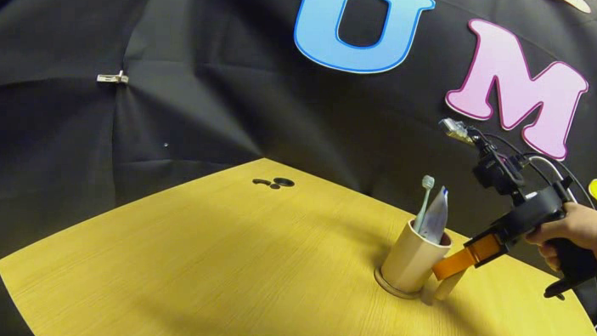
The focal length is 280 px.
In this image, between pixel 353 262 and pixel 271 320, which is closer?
pixel 271 320

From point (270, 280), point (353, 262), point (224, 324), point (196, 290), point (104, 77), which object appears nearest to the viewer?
point (224, 324)

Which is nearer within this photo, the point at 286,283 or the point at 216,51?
the point at 286,283

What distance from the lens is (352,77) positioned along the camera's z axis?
0.615 metres

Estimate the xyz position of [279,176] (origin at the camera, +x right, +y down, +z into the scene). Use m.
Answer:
(-0.047, 0.023, 0.681)

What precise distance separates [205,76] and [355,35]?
1.354 feet

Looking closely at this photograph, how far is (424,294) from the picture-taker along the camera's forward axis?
335 mm

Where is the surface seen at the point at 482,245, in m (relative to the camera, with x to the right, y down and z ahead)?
(0.232, 0.096, 0.271)

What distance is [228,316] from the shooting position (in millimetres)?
231

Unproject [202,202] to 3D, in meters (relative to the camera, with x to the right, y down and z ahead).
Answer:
(-0.174, 0.064, 0.468)

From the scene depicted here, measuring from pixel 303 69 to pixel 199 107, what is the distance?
301 millimetres

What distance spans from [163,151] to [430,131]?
703 mm

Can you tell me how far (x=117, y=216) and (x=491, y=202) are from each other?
80.6cm

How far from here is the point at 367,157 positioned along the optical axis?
0.672 meters

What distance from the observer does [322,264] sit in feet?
1.190

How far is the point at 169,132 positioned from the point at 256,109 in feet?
0.838

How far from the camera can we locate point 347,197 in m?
0.654

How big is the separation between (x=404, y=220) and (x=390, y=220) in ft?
0.170

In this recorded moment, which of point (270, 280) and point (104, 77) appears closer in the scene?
point (270, 280)

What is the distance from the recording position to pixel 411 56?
548mm

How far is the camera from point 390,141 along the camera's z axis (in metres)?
0.636

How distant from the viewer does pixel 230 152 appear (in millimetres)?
753

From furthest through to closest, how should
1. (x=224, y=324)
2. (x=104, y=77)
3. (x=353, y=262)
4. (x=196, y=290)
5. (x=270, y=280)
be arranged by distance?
1. (x=104, y=77)
2. (x=353, y=262)
3. (x=270, y=280)
4. (x=196, y=290)
5. (x=224, y=324)
